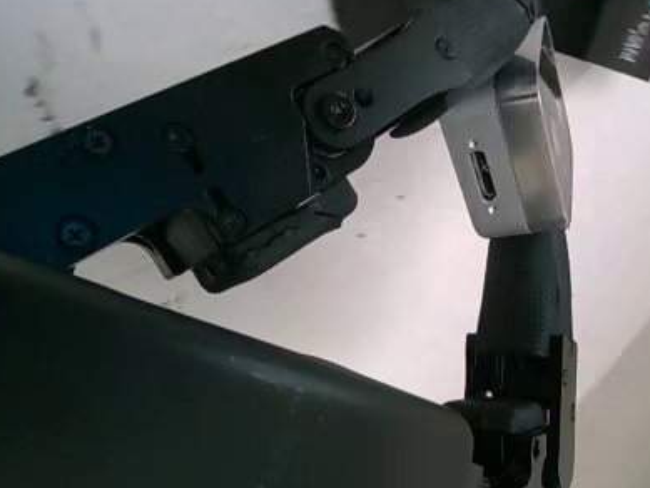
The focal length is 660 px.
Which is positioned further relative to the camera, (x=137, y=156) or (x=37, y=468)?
(x=137, y=156)

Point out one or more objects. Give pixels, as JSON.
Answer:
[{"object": "small port shows", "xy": [485, 174]}]

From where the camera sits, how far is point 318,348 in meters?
0.332

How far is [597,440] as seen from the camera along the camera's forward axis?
40.89 inches

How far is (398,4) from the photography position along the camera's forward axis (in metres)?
0.214

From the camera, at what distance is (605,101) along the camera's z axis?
16.92 inches

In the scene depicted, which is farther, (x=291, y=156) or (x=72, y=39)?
(x=72, y=39)

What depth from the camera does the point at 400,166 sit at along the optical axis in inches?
12.08

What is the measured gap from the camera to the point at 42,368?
0.179 ft

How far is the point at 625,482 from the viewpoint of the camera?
3.256ft

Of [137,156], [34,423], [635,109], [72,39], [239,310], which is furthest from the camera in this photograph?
[635,109]

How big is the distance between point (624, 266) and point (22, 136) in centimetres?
57.6

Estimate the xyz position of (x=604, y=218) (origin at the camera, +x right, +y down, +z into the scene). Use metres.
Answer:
(0.236, -0.022, 0.531)

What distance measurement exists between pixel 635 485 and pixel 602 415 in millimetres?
123

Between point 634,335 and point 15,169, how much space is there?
0.814 m

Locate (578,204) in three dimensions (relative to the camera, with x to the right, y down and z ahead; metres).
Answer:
(0.194, -0.030, 0.483)

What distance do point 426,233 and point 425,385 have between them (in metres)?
0.130

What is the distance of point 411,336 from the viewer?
389 millimetres
